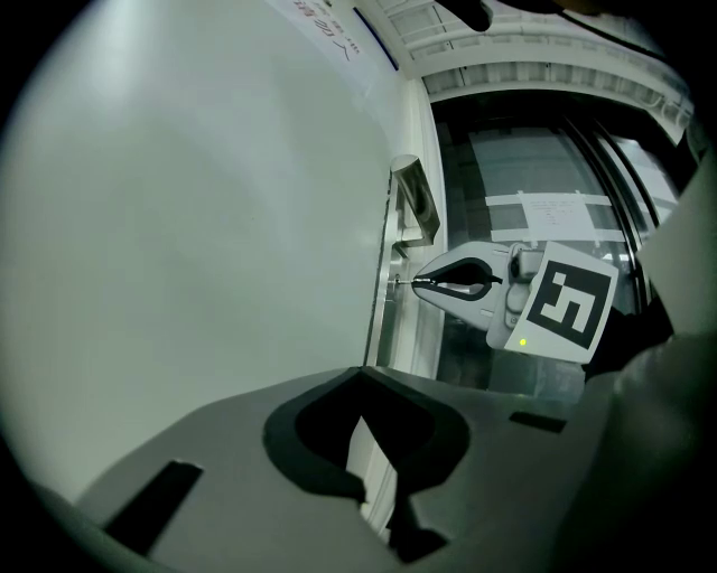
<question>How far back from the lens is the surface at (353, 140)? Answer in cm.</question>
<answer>approximately 16.2 cm</answer>
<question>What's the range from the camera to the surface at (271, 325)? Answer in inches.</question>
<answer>approximately 3.9 in</answer>
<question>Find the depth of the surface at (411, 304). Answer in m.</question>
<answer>approximately 0.258 m</answer>
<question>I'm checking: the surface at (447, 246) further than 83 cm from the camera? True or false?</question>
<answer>false</answer>
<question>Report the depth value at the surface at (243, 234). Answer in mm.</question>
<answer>approximately 83 mm</answer>
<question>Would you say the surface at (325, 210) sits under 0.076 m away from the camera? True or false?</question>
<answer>false</answer>
